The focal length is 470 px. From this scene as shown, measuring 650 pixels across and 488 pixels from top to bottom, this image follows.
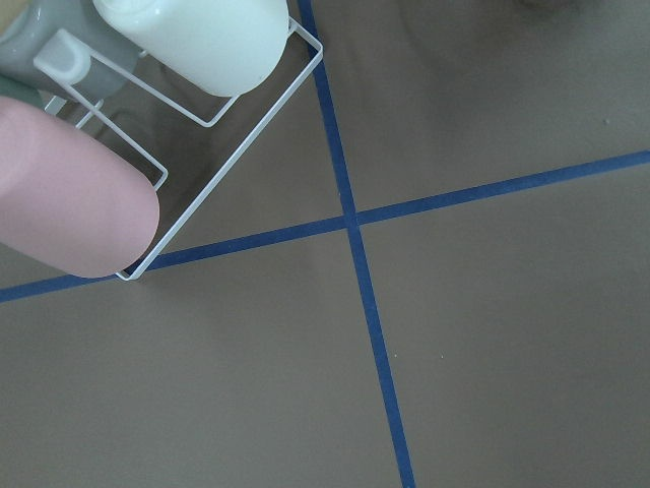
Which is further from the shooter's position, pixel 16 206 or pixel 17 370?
pixel 17 370

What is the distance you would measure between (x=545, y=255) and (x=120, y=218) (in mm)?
297

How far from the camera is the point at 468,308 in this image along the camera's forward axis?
35.6 centimetres

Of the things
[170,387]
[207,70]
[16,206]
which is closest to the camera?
[16,206]

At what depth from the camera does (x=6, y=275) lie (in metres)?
0.359

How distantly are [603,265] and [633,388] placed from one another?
0.312ft

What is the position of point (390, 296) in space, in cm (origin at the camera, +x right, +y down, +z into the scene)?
(4.9, 3.7, 35.7)

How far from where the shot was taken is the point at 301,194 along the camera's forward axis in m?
0.358

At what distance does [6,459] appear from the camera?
0.356m

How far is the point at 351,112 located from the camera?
0.359 m

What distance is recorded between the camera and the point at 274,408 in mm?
356

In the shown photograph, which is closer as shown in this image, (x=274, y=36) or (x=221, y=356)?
(x=274, y=36)

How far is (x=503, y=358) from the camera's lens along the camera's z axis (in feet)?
1.166

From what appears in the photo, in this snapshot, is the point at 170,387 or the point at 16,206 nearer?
the point at 16,206

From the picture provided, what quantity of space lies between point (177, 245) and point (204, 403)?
0.396 ft

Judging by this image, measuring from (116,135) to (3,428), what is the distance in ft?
0.783

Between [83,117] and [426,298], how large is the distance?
294mm

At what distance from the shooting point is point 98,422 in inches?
14.02

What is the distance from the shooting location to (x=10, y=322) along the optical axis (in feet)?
1.174

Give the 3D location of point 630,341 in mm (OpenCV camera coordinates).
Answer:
(230, 71, 355)

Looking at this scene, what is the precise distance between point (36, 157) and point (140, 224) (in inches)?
3.07

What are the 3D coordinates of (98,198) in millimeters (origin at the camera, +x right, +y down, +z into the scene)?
(-118, -25, 246)

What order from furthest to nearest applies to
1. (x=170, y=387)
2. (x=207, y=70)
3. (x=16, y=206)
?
(x=170, y=387)
(x=207, y=70)
(x=16, y=206)
